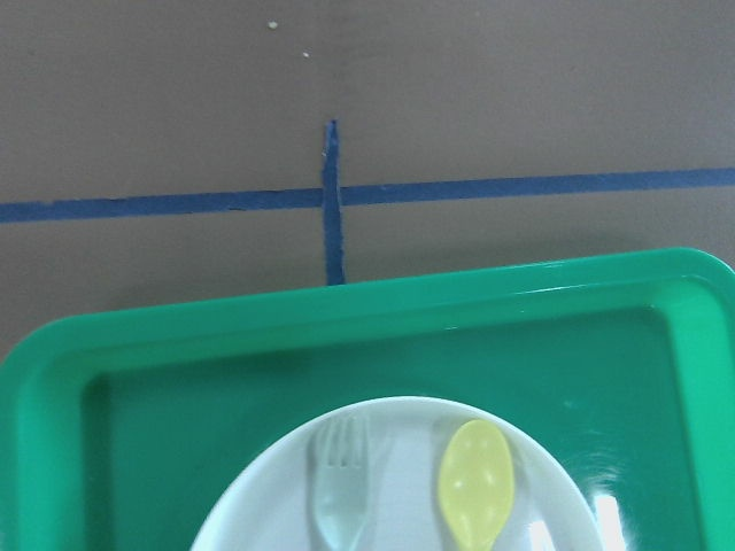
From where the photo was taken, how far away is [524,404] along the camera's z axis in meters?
0.264

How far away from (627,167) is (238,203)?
20.5 centimetres

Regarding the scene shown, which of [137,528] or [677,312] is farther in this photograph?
[677,312]

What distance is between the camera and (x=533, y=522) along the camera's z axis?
250 mm

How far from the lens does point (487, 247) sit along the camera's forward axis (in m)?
0.273

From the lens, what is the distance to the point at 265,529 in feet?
0.783

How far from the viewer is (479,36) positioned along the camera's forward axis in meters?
0.285

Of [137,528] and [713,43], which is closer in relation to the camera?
[137,528]

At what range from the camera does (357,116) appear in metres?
0.273

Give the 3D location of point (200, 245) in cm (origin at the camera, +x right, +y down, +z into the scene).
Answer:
(-8.1, -1.6, 25.8)

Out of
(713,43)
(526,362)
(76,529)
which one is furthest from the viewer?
(713,43)

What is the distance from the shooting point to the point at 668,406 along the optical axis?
0.884 ft

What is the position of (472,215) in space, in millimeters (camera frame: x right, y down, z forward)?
(54, -32, 274)

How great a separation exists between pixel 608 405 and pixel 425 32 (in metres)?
0.214

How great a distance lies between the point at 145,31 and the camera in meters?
0.267

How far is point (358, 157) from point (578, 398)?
16.4cm

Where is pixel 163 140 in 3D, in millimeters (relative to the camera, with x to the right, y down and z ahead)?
(-100, -67, 261)

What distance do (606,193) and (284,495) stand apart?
0.222 m

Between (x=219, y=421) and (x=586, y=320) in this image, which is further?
(x=586, y=320)

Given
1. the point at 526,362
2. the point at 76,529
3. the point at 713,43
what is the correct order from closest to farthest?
the point at 76,529
the point at 526,362
the point at 713,43

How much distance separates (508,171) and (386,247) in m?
0.076

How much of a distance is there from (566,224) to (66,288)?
24.9cm

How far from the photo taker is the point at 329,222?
0.874 feet
